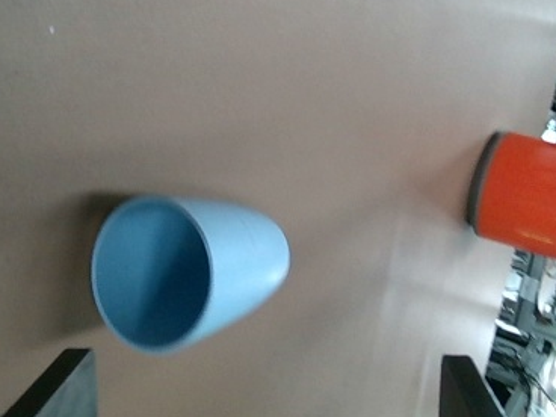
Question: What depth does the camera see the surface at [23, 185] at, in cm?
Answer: 27.0 cm

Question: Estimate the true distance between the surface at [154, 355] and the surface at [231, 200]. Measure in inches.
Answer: 4.4 in

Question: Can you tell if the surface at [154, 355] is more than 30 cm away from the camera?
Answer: yes

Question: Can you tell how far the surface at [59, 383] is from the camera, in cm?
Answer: 13.6 cm

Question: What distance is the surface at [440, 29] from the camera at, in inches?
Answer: 24.5 in

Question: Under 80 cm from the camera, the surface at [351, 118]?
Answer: yes

